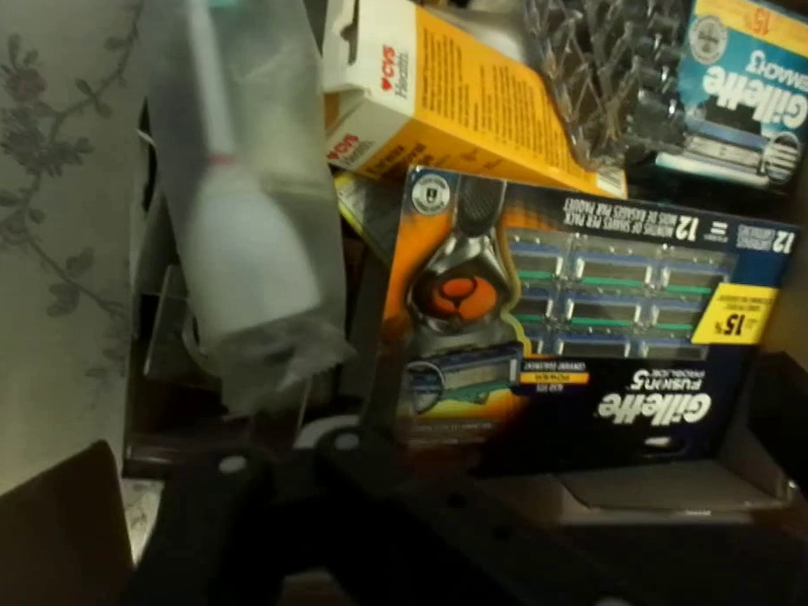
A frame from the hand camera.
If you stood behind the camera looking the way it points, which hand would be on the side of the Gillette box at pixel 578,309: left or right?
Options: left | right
right
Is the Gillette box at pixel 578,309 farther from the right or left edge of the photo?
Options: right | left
left
